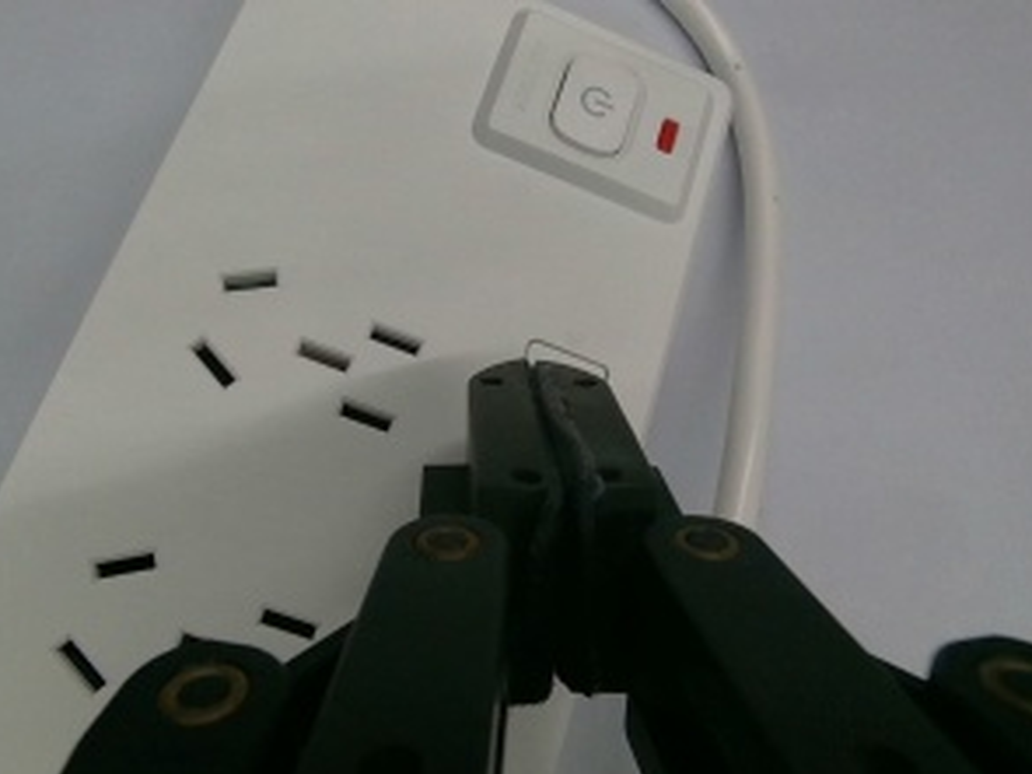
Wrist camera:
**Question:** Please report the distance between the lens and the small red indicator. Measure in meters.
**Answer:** 0.132 metres

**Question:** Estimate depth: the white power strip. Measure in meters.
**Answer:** 0.120 metres

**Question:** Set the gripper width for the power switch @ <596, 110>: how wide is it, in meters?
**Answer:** 0.013 metres

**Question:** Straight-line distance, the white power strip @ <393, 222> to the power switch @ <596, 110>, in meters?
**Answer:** 0.041 metres

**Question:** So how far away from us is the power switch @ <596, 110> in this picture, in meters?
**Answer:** 0.129 metres

